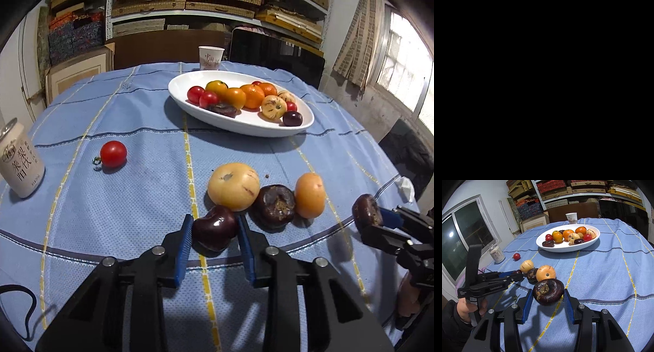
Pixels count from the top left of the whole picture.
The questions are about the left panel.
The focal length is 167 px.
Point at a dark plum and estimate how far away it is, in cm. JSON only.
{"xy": [214, 228], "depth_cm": 10.6}
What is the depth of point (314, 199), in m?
0.127
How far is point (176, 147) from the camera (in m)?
0.188
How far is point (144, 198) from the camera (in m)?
0.140
